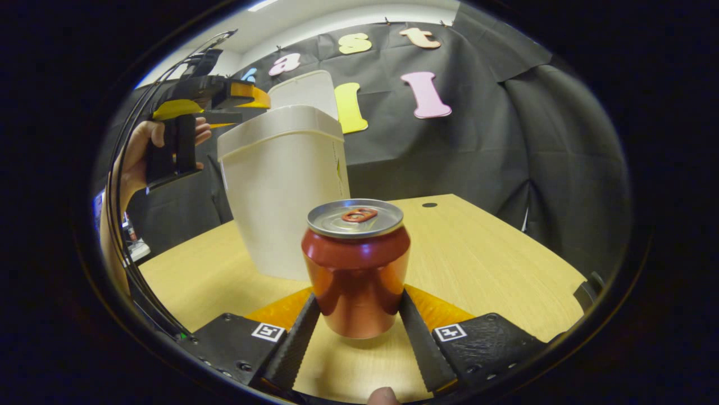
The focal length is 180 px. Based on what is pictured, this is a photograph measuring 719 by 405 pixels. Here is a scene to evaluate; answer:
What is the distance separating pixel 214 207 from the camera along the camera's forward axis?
0.93m

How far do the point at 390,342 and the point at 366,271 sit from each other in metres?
0.13

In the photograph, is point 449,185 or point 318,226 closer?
point 318,226

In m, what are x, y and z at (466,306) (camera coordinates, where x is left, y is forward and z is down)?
(-0.122, 0.154, 0.129)

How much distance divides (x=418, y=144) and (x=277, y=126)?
24.94 inches

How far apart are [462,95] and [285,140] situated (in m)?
0.81

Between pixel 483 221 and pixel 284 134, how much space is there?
46.8 centimetres

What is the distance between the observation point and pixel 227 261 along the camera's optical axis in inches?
13.42

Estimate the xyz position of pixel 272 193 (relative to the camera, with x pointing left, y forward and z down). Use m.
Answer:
(0.125, 0.228, -0.025)

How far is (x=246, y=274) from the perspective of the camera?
0.28m

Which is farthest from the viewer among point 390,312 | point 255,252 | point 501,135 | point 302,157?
point 501,135

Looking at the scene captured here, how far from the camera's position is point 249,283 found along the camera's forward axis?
254mm

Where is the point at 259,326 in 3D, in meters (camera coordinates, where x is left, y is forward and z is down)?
(0.053, 0.062, 0.069)

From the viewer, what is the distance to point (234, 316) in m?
0.06

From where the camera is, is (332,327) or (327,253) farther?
(332,327)

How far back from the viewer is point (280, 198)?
0.753ft

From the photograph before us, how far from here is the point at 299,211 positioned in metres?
0.24

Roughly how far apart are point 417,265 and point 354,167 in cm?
61.7

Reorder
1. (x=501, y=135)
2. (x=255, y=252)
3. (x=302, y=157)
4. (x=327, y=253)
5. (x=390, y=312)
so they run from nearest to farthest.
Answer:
(x=327, y=253), (x=390, y=312), (x=302, y=157), (x=255, y=252), (x=501, y=135)

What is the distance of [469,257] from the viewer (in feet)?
0.83

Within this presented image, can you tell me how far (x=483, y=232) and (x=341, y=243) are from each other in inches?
14.41

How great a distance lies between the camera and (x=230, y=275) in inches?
10.89

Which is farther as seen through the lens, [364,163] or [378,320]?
[364,163]
